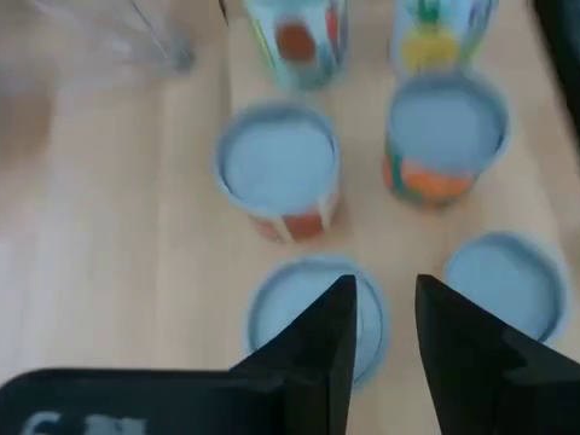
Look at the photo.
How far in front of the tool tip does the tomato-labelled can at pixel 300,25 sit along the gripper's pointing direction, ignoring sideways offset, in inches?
5.7
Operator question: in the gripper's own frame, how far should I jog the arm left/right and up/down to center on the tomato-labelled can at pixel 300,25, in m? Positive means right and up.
-0.037, 0.084
